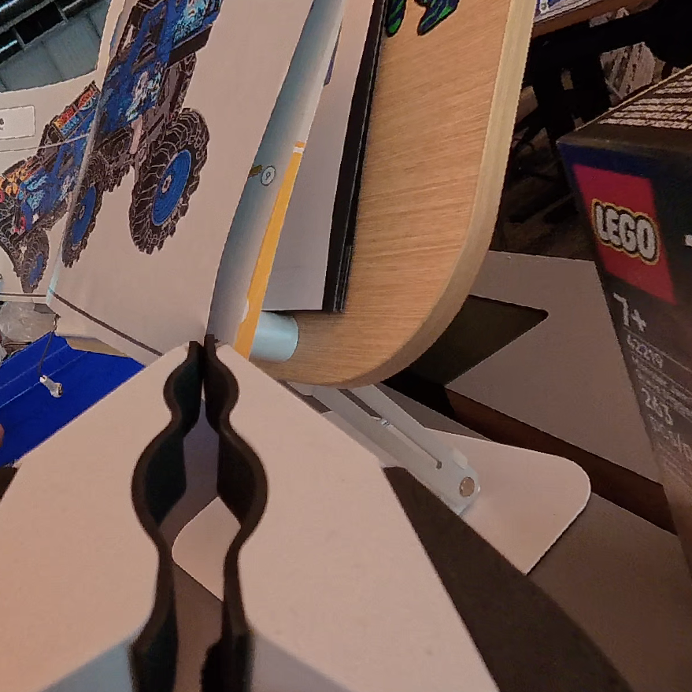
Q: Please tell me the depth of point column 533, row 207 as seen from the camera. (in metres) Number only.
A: 2.677
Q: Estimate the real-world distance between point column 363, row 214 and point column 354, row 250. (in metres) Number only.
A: 0.011
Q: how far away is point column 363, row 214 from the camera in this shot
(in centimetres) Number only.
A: 19.9
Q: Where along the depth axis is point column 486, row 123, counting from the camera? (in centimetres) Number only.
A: 17.2
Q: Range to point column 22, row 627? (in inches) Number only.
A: 2.4
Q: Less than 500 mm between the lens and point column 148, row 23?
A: Yep.
